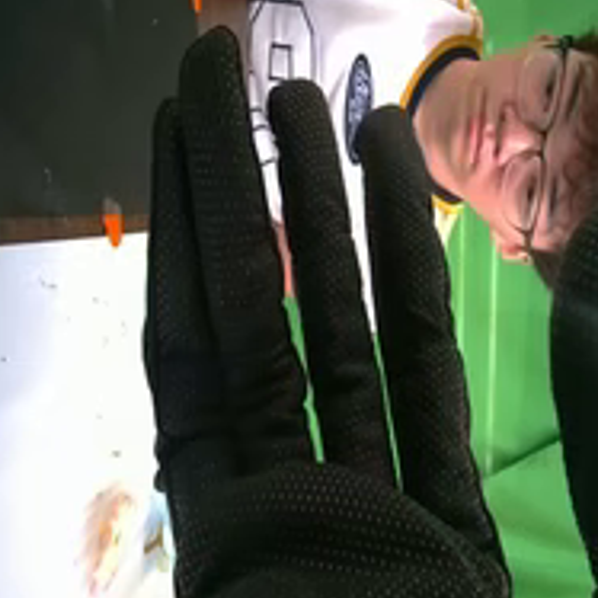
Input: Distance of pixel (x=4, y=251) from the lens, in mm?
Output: Looks like 189 mm.
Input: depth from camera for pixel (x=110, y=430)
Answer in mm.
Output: 253 mm or so.
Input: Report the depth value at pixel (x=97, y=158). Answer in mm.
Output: 240 mm.
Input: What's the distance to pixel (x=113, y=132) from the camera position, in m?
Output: The camera is 0.254 m from pixel (x=113, y=132).
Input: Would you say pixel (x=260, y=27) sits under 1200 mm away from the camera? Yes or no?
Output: yes
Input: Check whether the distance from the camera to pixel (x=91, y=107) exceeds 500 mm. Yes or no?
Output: no
